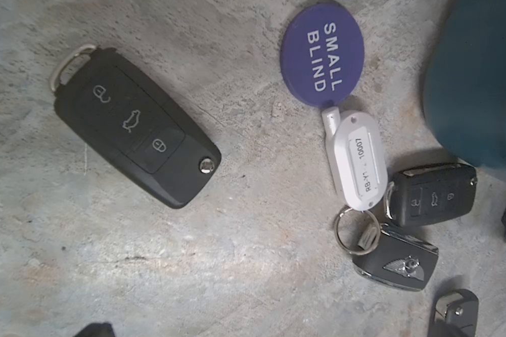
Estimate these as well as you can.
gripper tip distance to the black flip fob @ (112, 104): 91 mm
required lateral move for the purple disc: right
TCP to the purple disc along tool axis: 105 mm
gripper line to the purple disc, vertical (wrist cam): 50 mm up
